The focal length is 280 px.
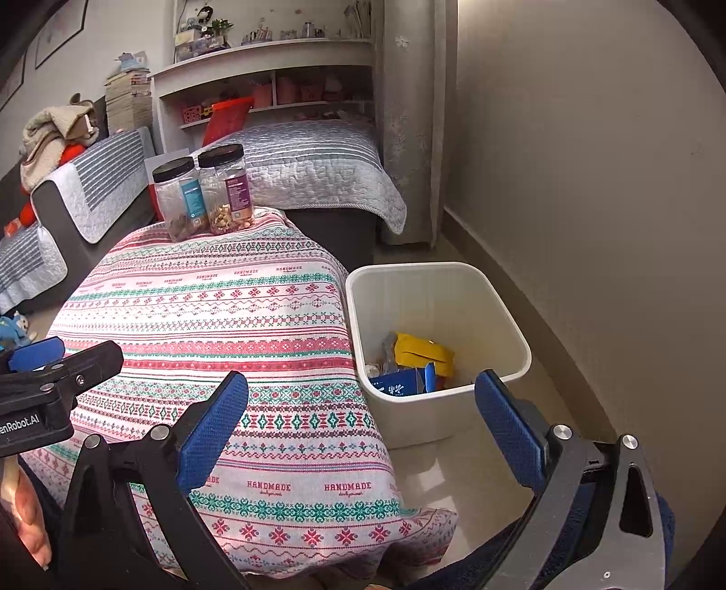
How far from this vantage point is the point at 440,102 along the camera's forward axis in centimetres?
58.4

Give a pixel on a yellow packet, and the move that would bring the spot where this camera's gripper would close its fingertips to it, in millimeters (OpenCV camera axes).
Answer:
(420, 352), offset (100, 62, 349)

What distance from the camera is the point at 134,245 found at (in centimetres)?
47.0

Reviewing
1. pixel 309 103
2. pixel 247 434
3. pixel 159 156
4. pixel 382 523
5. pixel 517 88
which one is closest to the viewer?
pixel 382 523

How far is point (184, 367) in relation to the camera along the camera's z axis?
0.280 m

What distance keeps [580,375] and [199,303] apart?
2.472 feet

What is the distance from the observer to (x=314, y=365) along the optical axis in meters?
0.296

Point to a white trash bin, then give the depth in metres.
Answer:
[499, 313], 0.370 metres

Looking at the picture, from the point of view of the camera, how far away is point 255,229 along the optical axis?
491mm

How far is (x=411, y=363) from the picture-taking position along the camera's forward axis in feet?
1.509

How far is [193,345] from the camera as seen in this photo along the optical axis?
305 mm

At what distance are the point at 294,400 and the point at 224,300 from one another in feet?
0.639

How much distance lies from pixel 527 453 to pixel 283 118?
1.555m

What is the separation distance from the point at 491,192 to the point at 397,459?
73.2 cm

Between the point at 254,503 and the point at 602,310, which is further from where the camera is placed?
the point at 602,310

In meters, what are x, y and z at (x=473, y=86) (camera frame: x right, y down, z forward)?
(0.341, -0.648, 0.633)

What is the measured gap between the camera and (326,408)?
0.258m

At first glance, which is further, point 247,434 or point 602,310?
point 602,310

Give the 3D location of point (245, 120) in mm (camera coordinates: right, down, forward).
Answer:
(-474, -712, 891)

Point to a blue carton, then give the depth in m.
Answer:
(402, 386), 0.390 m
